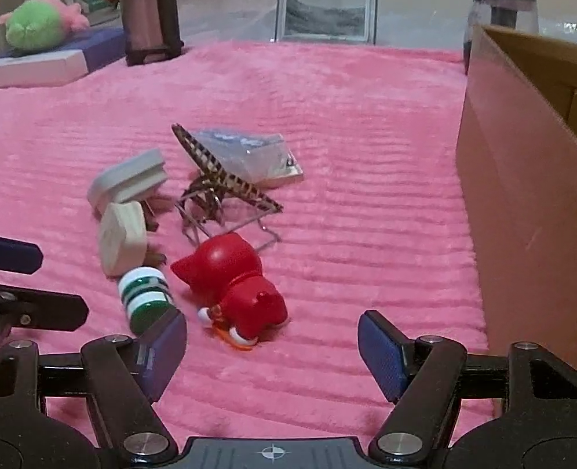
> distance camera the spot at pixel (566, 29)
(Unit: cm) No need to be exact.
around 100cm
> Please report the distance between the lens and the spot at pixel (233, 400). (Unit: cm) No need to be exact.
around 21cm
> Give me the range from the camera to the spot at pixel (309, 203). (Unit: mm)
around 346mm
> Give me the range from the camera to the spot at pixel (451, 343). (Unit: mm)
around 99mm
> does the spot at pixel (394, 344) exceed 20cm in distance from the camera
no
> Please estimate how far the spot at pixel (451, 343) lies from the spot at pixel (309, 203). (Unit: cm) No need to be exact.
around 25cm
